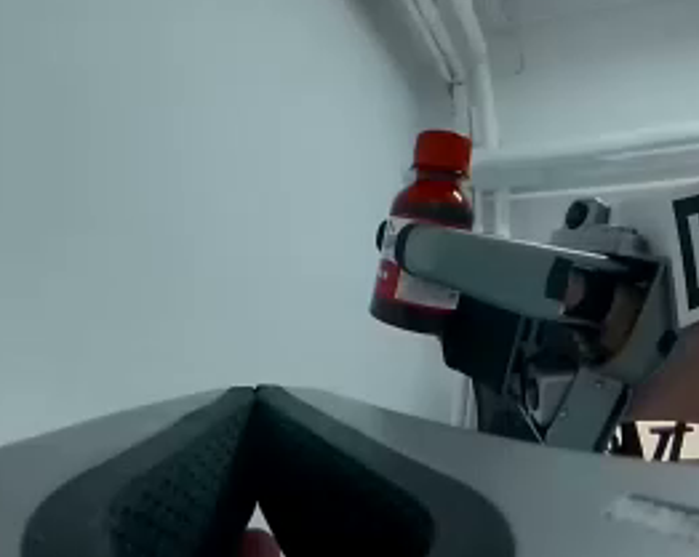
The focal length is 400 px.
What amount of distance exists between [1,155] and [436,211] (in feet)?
2.388

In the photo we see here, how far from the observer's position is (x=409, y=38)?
2103mm

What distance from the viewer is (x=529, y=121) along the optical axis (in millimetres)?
2212

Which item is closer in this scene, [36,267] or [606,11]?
[36,267]

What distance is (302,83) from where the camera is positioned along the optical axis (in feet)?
4.175

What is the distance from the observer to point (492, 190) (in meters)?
2.259

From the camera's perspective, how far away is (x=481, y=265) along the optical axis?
0.195 meters

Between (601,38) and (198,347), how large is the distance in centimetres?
267.1

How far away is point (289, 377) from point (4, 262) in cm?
95.1

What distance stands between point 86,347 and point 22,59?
59.0cm

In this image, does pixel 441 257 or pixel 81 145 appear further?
pixel 81 145

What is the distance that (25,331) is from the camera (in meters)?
0.603

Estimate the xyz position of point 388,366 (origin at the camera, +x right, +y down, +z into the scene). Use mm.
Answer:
(196, 441, 2079)

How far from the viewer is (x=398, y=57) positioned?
200.5 centimetres

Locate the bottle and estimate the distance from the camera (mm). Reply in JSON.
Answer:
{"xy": [438, 193], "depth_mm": 224}

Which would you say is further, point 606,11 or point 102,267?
point 606,11

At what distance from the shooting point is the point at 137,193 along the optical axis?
0.782 m

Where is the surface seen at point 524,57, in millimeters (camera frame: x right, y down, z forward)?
(1128, -1291, 2206)
